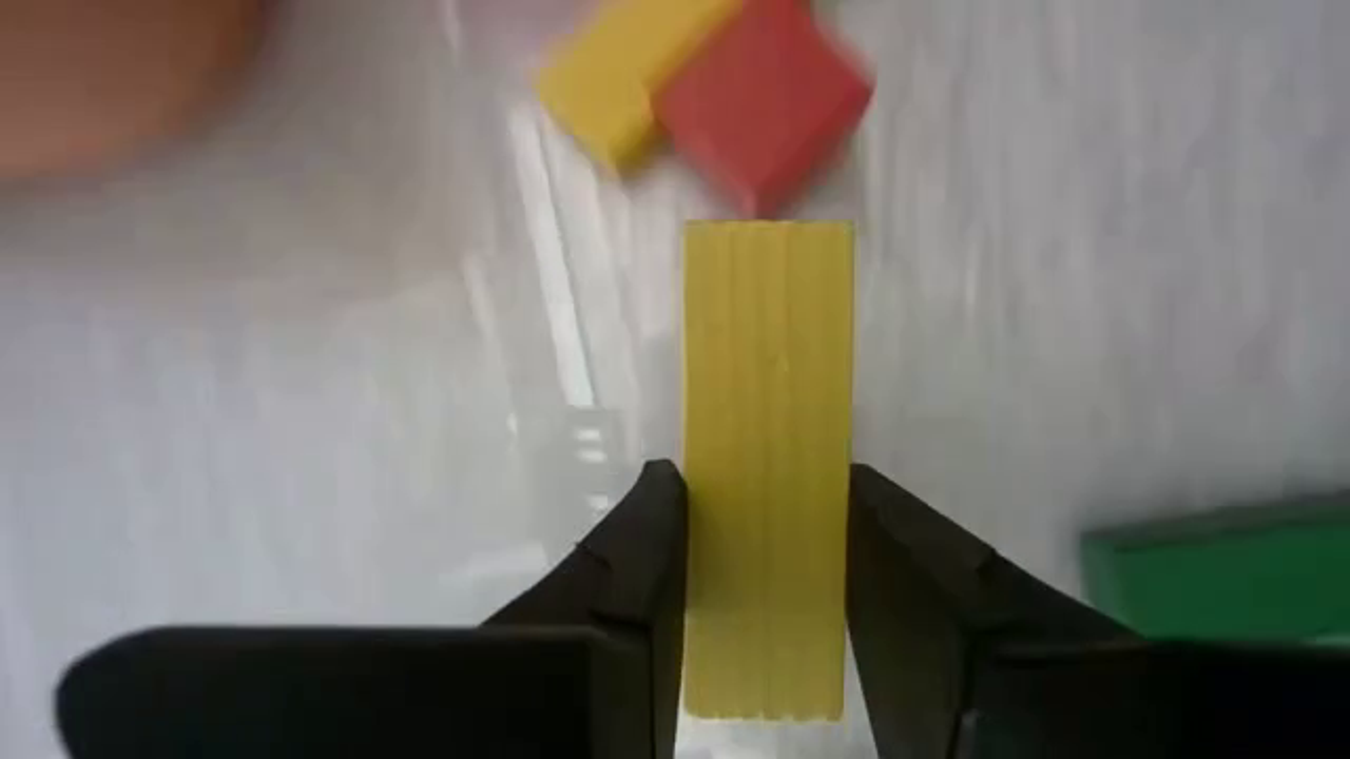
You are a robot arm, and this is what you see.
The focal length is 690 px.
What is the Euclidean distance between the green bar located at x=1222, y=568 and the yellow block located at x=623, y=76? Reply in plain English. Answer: It comes to 6.0 in.
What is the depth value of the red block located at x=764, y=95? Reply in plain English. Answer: It's 4.7 in away.
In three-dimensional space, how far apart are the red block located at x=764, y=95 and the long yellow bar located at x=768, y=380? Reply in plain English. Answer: I'd say 2.2 in.
